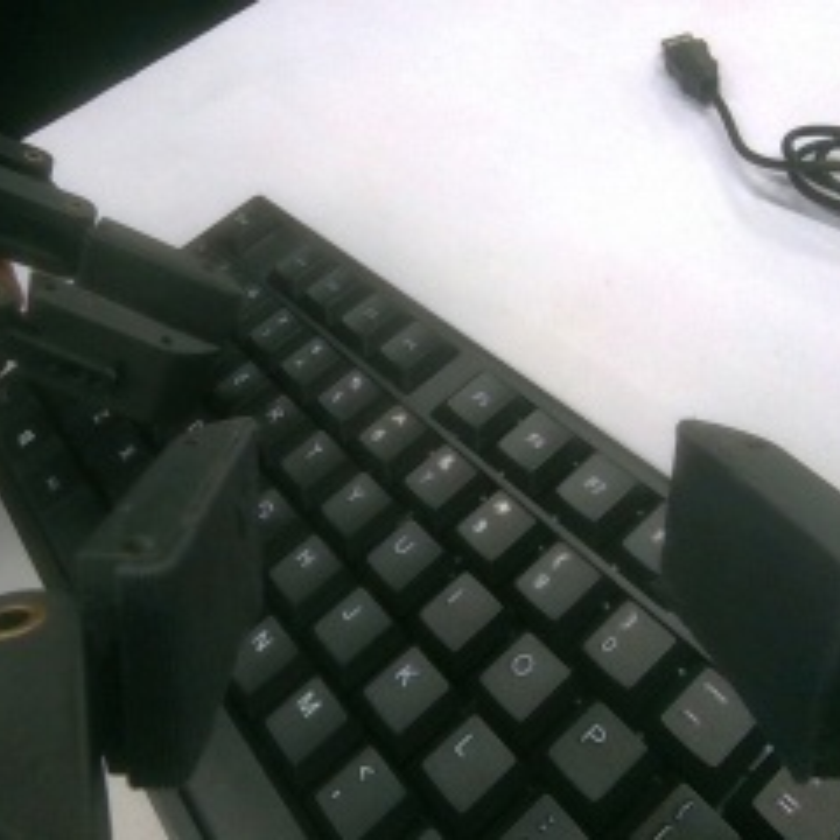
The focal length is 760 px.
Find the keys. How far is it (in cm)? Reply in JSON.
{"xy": [456, 610], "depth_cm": 16.0}
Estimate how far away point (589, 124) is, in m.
0.291
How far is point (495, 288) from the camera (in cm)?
24.8
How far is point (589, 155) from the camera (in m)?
0.279
